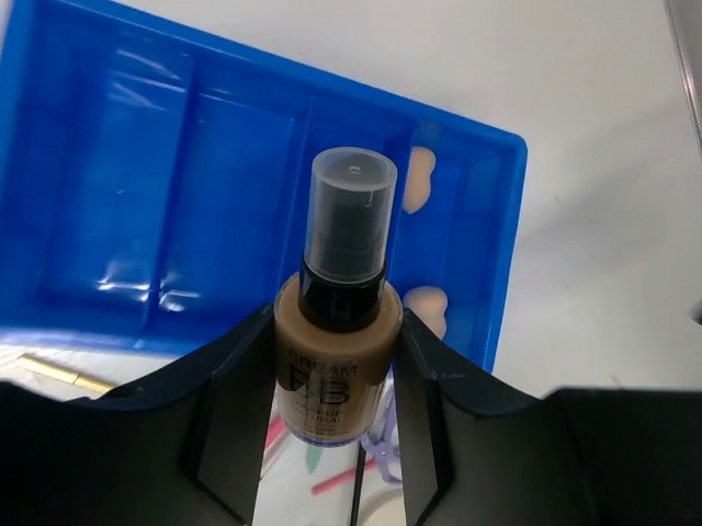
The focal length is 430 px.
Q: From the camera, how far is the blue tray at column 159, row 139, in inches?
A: 12.6 inches.
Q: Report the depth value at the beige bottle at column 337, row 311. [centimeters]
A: 10.7 centimeters.
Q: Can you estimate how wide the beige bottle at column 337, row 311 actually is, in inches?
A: 1.4 inches.
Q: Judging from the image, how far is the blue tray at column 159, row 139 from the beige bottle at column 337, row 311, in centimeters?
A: 27.7 centimeters.
